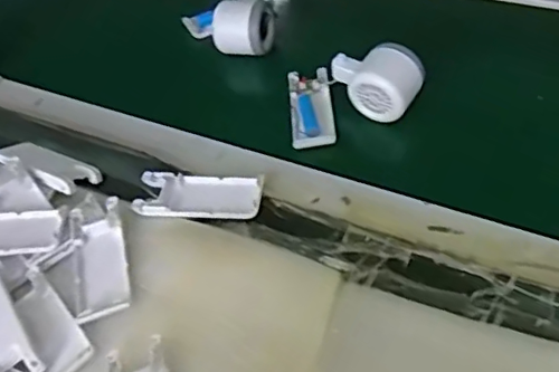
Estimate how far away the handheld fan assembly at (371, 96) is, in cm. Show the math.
Edge pixels: (290, 115), (424, 67)
True size ≈ 13.5 cm
Size in pixels = √((424 - 290)² + (115 - 67)²) = 142 px
Focal length ≈ 630 px
Distance from the camera = focal length · true size / size in pixels = 630 · 13.5 / 142 = 59.9 cm
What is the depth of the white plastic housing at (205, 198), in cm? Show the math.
Edge pixels: (131, 202), (259, 209)
True size ≈ 10.7 cm
Size in pixels = √((259 - 131)² + (209 - 202)²) = 128 px
Distance from the camera = focal length · true size / size in pixels = 630 · 10.7 / 128 = 52.7 cm
